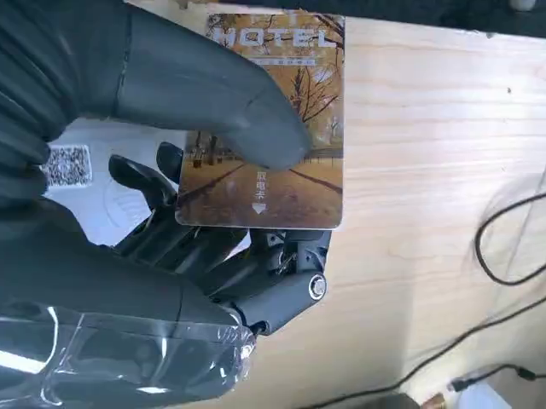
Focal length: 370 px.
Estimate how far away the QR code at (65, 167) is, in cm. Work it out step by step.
Real size ≈ 2.6 cm
Edges: (65, 146), (66, 186)
Apparent size = √((66 - 65)² + (186 - 146)²) = 40 px
Distance = focal length × real size / apparent size = 370 × 2.6 / 40 = 24.1 cm
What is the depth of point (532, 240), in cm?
41.8
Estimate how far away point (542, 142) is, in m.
0.342
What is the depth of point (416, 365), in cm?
46.3
